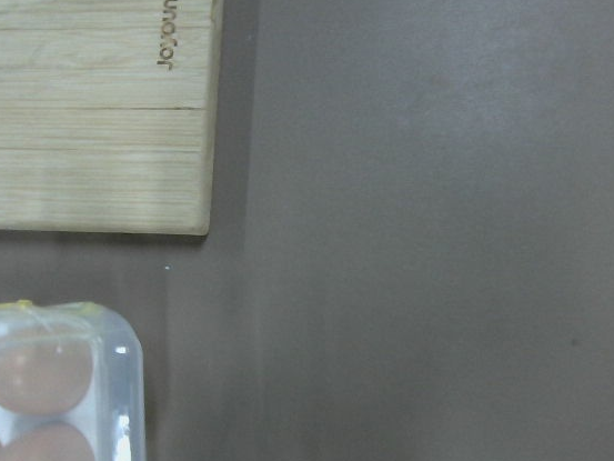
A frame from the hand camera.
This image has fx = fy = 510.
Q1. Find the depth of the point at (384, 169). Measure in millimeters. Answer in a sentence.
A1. In this image, the depth of the point at (384, 169) is roughly 273mm.

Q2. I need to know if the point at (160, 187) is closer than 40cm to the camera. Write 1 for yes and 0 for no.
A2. 1

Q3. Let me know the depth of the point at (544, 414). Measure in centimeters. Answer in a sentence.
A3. From where the picture was taken, the point at (544, 414) is about 24.6cm away.

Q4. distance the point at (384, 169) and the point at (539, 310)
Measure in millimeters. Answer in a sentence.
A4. The distance of the point at (384, 169) from the point at (539, 310) is about 106mm.

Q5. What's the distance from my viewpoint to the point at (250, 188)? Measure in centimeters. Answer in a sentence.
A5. The distance from the camera to the point at (250, 188) is 28.1cm.

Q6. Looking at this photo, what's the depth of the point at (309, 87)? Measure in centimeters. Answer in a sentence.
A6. The estimated depth of the point at (309, 87) from the camera is 28.4cm.

